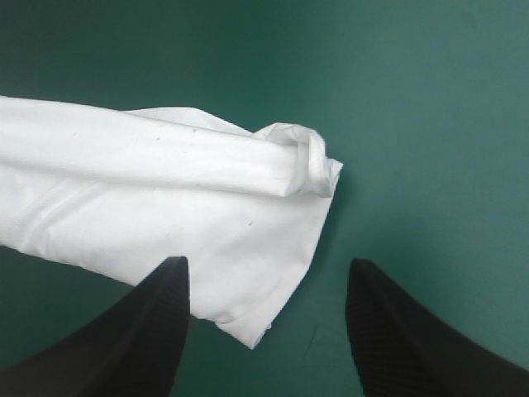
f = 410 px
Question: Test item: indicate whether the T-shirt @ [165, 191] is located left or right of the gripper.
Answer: left

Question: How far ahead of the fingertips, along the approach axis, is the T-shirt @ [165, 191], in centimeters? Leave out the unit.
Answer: 19

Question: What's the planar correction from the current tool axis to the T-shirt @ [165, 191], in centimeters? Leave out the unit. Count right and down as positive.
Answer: -8, 5

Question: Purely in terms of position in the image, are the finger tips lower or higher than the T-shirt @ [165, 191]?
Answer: lower

